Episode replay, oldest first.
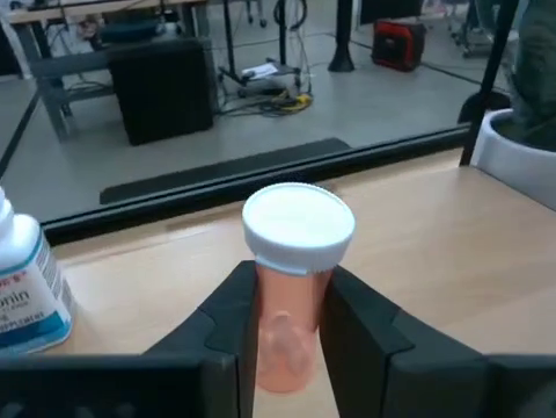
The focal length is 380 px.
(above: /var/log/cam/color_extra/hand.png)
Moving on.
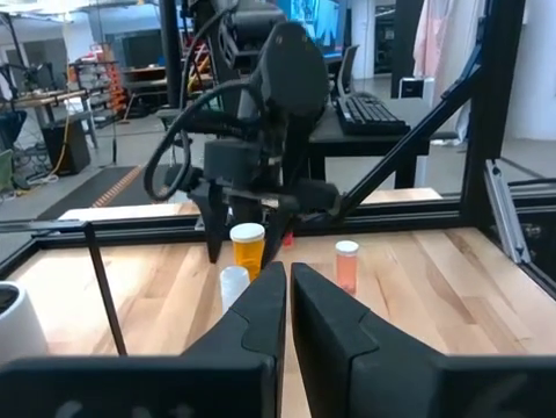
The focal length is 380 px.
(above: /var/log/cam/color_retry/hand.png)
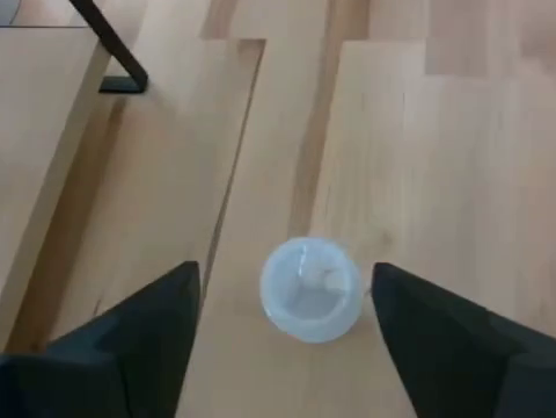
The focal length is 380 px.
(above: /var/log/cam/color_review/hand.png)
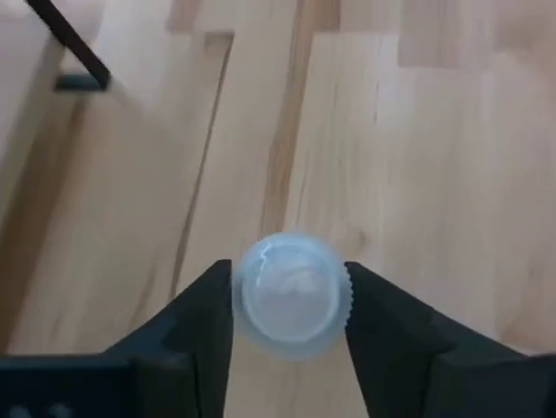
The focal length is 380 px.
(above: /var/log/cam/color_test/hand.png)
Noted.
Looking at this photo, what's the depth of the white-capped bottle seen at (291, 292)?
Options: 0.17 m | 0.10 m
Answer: 0.10 m
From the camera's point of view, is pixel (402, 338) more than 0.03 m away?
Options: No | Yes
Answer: Yes
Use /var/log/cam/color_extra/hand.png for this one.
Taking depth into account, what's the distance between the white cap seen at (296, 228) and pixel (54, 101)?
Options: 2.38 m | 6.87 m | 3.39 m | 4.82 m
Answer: 3.39 m
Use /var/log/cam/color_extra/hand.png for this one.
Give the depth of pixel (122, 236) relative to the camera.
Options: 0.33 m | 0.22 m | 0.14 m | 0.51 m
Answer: 0.33 m
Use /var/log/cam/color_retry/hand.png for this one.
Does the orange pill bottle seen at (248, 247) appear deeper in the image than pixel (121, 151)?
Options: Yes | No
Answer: No
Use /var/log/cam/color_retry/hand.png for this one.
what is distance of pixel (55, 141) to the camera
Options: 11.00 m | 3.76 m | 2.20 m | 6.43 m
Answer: 3.76 m
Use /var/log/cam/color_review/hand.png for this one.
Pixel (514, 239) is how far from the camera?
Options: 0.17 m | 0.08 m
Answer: 0.17 m
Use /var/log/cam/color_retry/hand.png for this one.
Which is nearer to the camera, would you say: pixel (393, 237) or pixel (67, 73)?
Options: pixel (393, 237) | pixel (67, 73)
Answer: pixel (393, 237)
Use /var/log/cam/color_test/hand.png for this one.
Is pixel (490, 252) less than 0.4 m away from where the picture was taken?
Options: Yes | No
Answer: Yes
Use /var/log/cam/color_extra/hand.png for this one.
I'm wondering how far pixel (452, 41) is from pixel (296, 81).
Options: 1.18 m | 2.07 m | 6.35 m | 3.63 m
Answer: 2.07 m
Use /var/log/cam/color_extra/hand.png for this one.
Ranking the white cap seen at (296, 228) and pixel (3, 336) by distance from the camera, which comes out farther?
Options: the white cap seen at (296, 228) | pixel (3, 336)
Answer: pixel (3, 336)
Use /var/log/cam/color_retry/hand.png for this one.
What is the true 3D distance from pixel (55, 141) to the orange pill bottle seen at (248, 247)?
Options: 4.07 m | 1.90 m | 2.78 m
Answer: 4.07 m
